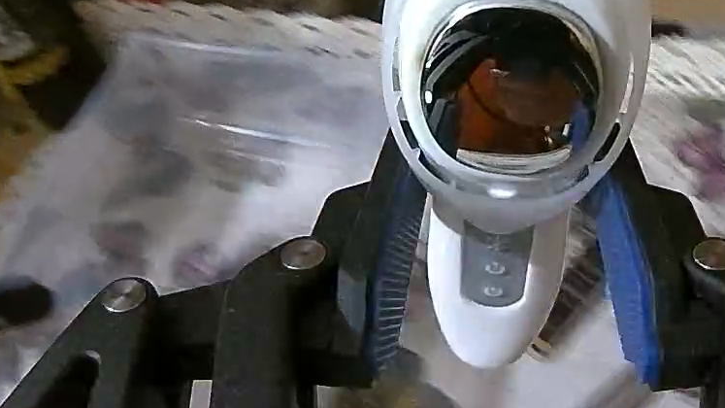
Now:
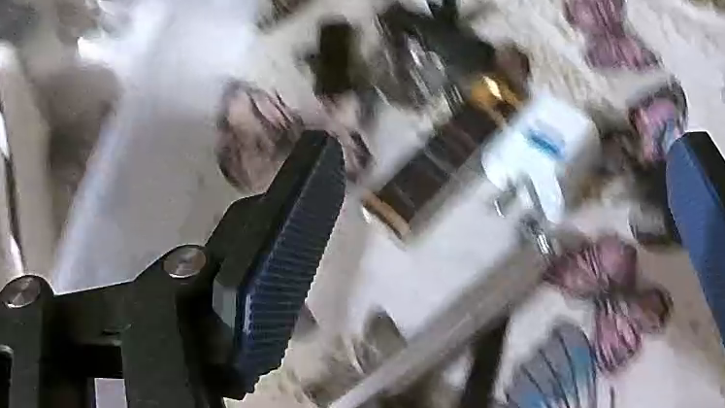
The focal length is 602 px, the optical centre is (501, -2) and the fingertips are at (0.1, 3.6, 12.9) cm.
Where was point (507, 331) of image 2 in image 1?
out of view
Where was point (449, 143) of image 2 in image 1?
[581, 275]
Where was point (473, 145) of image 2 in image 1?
[601, 275]
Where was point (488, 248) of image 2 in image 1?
[615, 359]
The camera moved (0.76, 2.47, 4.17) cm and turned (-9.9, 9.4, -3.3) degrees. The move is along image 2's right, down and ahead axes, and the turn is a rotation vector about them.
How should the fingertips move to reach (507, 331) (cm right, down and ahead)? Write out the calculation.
In image 1: out of view, so can't triangulate
Depth ≈ 18.8 cm
Right of the camera ≈ 0.2 cm
Down from the camera ≈ 11.7 cm
From the fingertips = (right, down, depth) - fingertips = (0.2, 11.7, 18.8) - (0.1, 3.6, 12.9) = (0.1, 8.1, 5.9) cm
If I closed now, would that point be between the fingertips? no
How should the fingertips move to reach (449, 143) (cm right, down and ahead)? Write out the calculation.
In image 1: (581, 275)
Lens distortion: too large to triangulate
Depth ≈ 23.0 cm
Right of the camera ≈ -2.0 cm
Down from the camera ≈ 5.7 cm
From the fingertips = (right, down, depth) - fingertips = (-2.0, 5.7, 23.0) - (0.1, 3.6, 12.9) = (-2.1, 2.1, 10.1) cm
If I closed now, would that point be between the fingertips? no
